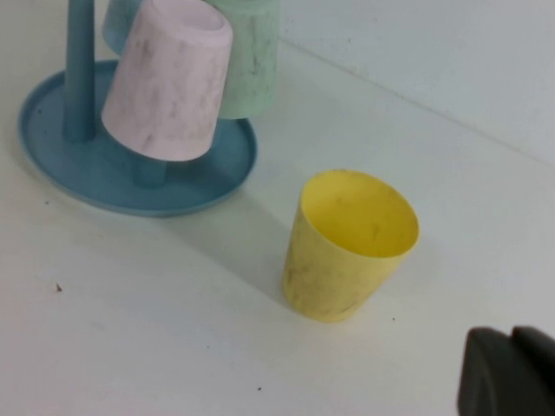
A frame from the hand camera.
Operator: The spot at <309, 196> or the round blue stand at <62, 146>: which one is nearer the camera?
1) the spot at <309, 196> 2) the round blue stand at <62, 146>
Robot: 1) the spot at <309, 196>
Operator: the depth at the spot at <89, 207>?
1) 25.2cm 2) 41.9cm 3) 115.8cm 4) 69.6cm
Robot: 2) 41.9cm
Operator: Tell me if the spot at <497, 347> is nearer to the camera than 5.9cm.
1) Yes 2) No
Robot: 2) No
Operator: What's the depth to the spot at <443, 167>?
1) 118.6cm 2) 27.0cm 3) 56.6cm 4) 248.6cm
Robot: 3) 56.6cm
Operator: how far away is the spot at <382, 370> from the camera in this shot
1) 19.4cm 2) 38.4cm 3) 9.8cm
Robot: 2) 38.4cm
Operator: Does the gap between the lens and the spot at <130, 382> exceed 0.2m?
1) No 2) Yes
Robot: 2) Yes
